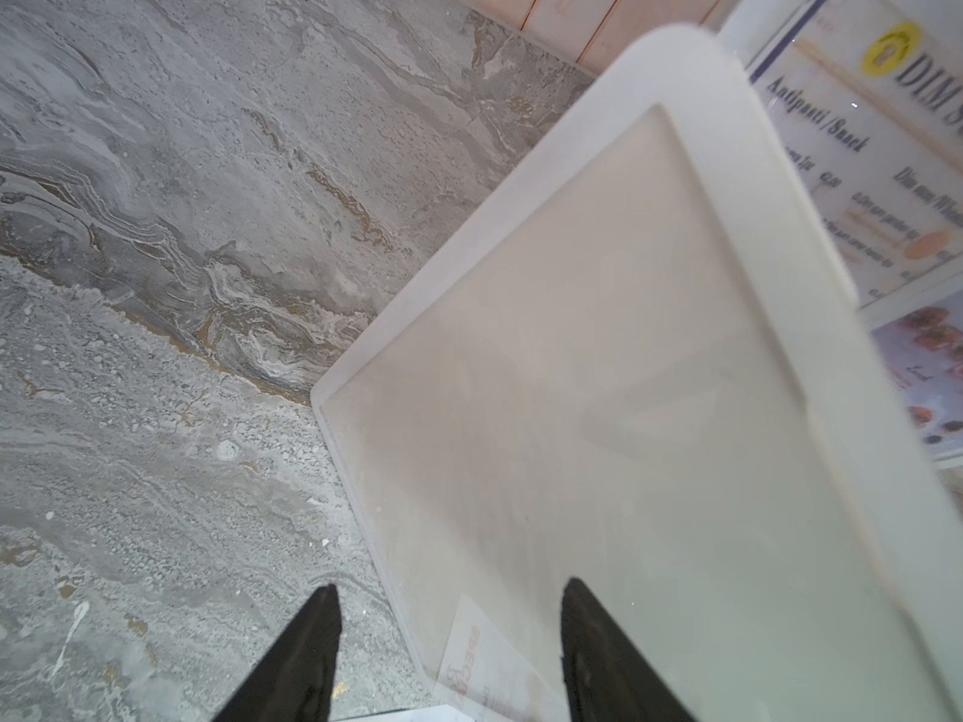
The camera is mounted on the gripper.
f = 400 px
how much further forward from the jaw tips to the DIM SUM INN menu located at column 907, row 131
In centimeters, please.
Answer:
9.6 centimeters.
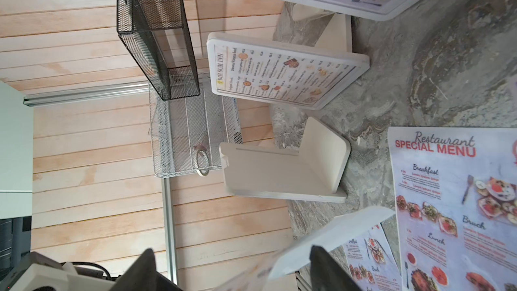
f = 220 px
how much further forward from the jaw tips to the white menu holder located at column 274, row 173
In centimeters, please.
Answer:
28.1 centimeters.
